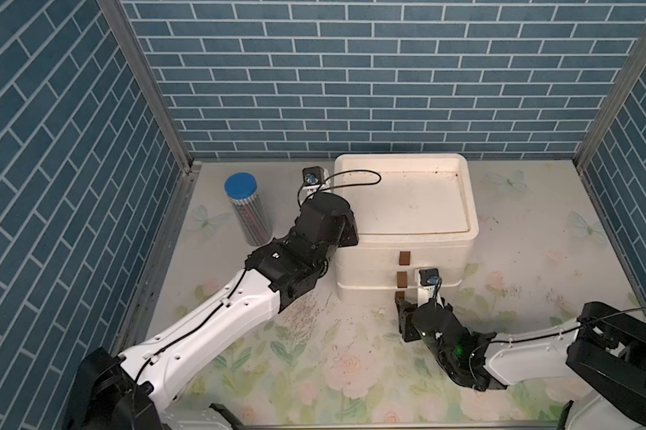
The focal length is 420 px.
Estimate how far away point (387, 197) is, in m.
0.836
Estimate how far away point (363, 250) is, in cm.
76.9
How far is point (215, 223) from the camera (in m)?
1.096
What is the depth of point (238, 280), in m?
0.528
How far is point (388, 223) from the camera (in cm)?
79.5
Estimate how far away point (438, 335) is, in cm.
66.5
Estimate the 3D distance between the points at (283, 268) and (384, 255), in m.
0.286
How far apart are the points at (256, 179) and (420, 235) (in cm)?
39.3
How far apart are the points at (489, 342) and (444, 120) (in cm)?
66.2
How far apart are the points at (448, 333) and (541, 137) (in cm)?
77.5
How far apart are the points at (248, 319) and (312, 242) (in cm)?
13.2
